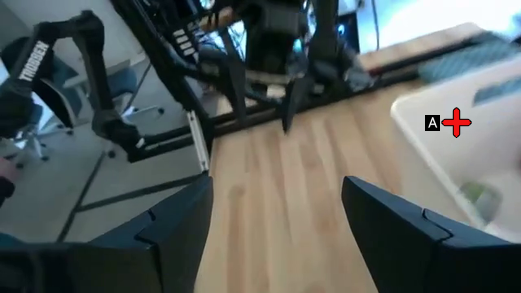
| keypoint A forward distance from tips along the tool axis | 23 centimetres. |
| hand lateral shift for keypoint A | 24 centimetres right. |
